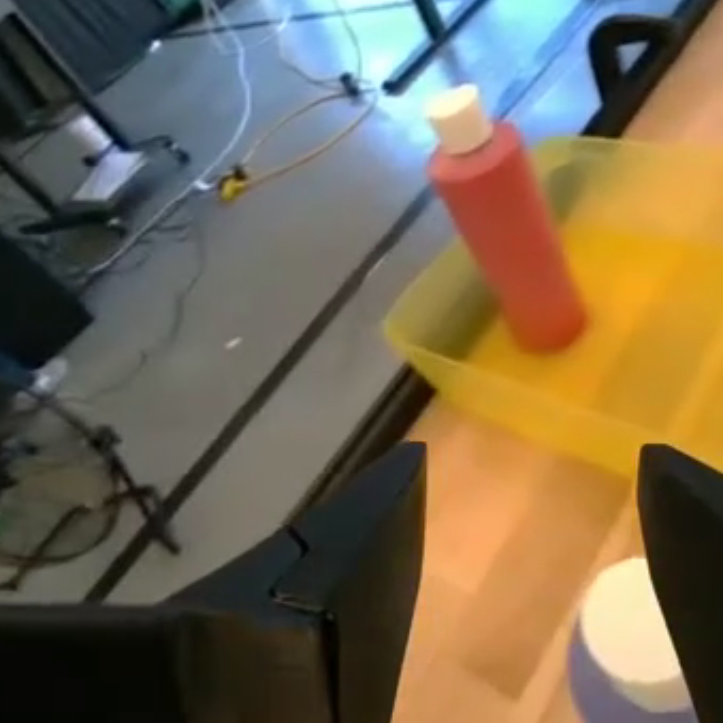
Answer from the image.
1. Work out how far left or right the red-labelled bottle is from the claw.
left: 3 millimeters
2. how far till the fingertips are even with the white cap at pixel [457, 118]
around 245 millimeters
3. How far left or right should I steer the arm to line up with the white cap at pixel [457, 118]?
left: 16 millimeters
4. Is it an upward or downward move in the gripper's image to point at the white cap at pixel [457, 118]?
up
